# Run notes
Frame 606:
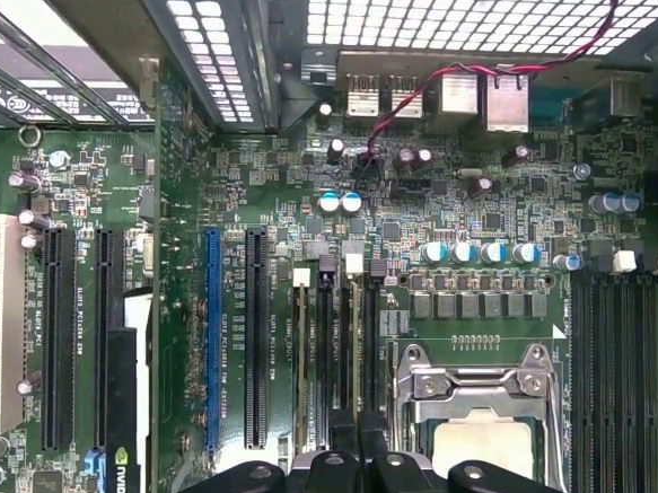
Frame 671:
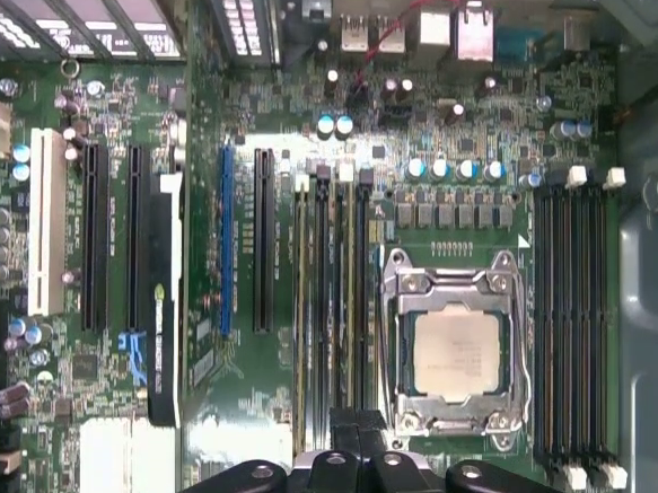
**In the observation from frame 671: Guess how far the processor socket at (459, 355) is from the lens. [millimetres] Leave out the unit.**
220

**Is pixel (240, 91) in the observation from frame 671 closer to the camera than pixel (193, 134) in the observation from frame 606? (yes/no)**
No.

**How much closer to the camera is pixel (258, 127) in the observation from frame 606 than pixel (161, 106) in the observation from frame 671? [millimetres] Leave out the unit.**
37

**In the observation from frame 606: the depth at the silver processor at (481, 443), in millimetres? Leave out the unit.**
187

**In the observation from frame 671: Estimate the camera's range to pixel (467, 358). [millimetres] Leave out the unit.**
220

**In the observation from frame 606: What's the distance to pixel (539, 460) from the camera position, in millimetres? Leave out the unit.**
191

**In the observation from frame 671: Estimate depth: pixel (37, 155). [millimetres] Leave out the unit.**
205

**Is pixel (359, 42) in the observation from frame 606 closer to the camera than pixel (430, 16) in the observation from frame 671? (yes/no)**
Yes.

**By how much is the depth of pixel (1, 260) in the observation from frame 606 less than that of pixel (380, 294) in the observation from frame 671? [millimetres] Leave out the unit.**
51

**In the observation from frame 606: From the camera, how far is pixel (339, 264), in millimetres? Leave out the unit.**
190

